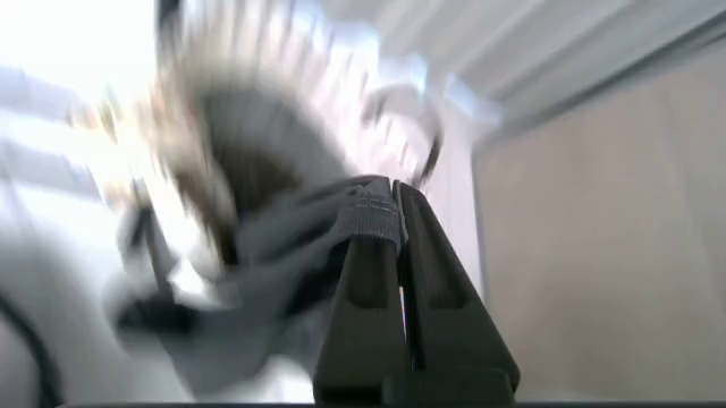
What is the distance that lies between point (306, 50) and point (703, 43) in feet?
3.343

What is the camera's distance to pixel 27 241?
0.641 meters

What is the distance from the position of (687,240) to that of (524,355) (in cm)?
48.9

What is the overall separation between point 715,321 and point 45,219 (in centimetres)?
131.4

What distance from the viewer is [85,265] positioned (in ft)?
2.209

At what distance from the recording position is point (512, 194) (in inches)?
45.84

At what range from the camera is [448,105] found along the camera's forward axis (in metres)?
1.322

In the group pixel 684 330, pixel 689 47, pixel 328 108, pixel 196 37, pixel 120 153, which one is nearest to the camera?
pixel 120 153

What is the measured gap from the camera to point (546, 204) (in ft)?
3.513

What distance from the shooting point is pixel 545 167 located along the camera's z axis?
1103 millimetres

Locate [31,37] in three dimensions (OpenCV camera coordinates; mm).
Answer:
(-677, -342, 735)

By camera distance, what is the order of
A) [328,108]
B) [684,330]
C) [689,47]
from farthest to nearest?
[689,47] → [684,330] → [328,108]

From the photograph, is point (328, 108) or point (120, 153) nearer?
point (120, 153)

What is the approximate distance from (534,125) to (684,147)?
0.406 metres

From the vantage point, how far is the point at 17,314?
0.608 metres

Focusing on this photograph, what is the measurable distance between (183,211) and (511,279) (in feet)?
3.298

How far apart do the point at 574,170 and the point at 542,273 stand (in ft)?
1.010

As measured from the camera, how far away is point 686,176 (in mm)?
822

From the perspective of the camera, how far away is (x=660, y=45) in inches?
40.47

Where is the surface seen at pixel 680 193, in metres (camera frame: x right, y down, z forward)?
(0.732, -0.026, 0.824)

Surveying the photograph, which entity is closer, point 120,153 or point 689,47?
point 120,153

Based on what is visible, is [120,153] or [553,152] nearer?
[120,153]

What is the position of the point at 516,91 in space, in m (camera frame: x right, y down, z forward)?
(0.552, -0.403, 1.287)
